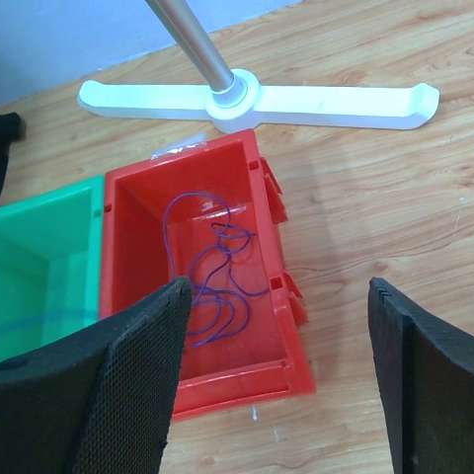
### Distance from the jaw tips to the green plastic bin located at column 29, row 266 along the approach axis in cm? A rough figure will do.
14 cm.

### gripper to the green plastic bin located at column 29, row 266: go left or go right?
Left.

